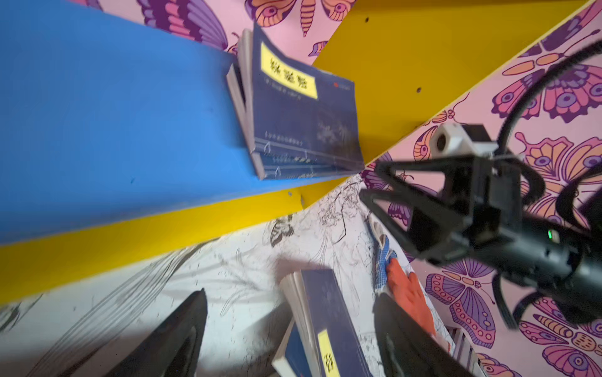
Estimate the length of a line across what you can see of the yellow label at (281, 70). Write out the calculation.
Real size ~ 8.6 cm
Endpoints: (260, 56), (317, 94)
Apparent size = sqrt((317 - 260)**2 + (94 - 56)**2) = 69 px
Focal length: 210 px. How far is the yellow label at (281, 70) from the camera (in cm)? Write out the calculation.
Distance = focal length * real size / apparent size = 210 * 8.6 / 69 = 26.2 cm
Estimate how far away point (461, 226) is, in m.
0.156
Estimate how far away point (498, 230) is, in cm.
14.7
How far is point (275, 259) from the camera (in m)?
0.352
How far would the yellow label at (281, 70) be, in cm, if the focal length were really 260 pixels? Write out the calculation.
Distance = focal length * real size / apparent size = 260 * 8.6 / 69 = 32.4 cm
